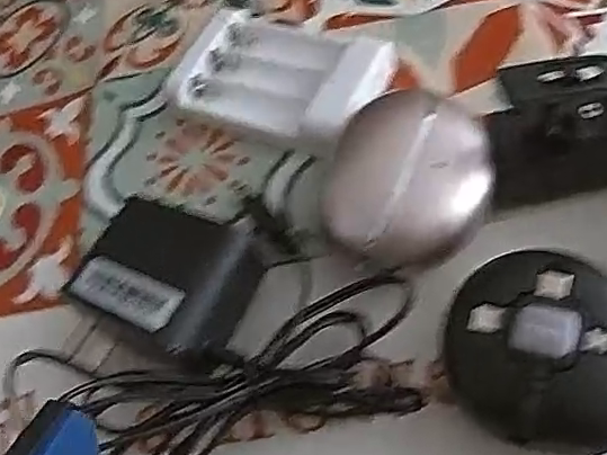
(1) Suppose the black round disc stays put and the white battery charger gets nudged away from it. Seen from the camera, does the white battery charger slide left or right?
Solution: left
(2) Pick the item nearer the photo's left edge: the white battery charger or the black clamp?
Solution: the white battery charger
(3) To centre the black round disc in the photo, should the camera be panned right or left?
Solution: right
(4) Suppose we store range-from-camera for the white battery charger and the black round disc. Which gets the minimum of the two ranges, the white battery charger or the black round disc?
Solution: the black round disc
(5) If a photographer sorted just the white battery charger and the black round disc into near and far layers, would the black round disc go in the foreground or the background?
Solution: the foreground
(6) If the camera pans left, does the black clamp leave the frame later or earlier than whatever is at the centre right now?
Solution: earlier
